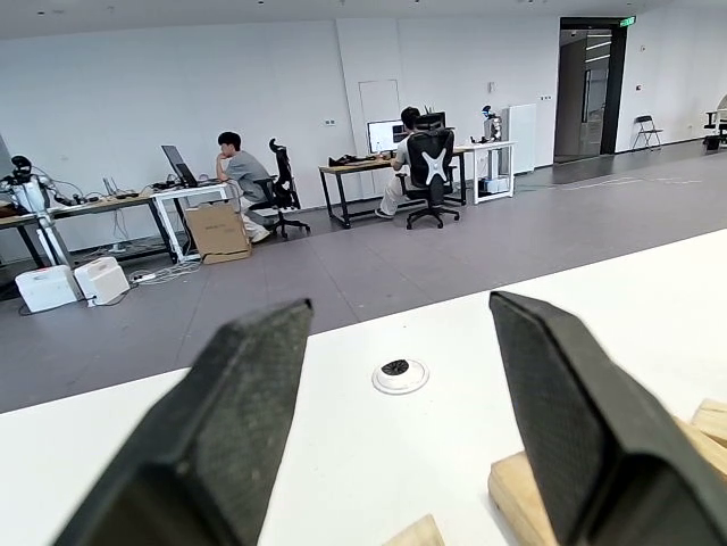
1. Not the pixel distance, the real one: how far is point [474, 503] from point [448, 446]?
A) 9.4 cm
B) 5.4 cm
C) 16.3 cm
B) 5.4 cm
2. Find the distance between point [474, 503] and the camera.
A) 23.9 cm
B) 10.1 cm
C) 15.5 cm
A) 23.9 cm
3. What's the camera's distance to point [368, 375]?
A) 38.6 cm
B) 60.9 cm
A) 38.6 cm
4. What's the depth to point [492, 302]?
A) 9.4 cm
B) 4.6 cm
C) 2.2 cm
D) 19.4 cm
A) 9.4 cm
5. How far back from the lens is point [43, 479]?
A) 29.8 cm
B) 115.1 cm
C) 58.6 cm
A) 29.8 cm
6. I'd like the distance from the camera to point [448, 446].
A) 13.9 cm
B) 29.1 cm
B) 29.1 cm
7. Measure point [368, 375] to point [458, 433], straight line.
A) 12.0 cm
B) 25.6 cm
A) 12.0 cm
